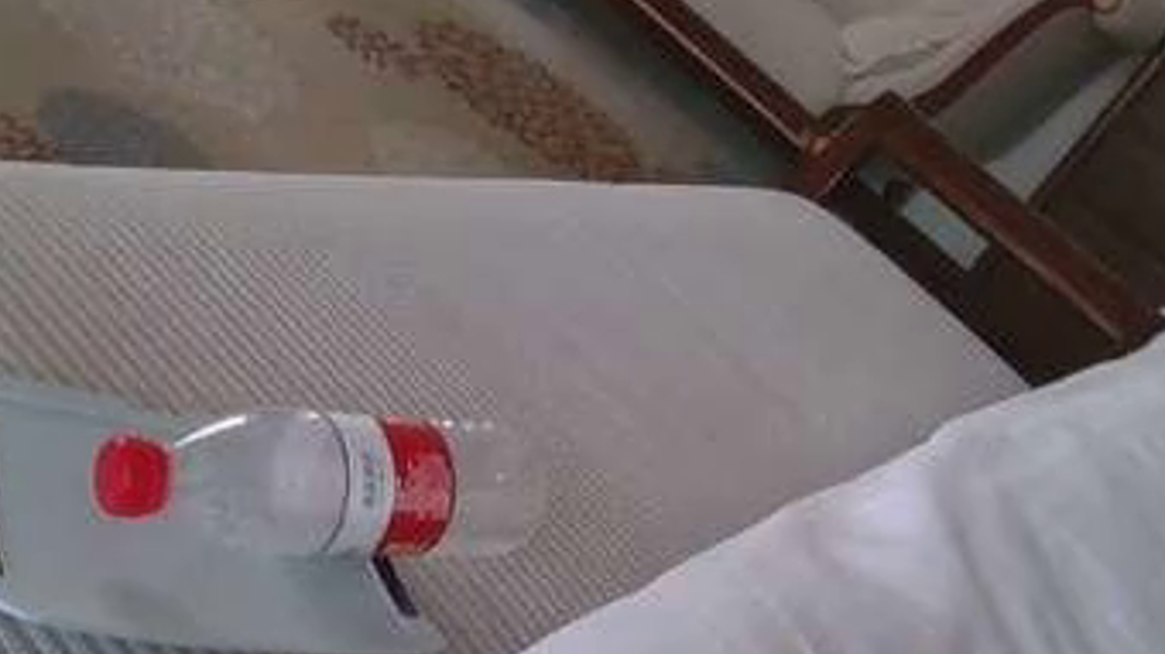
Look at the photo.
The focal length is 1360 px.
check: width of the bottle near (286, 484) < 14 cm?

Yes

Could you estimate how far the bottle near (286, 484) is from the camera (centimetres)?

From the lens, the bottle near (286, 484) is about 55.7 cm away.

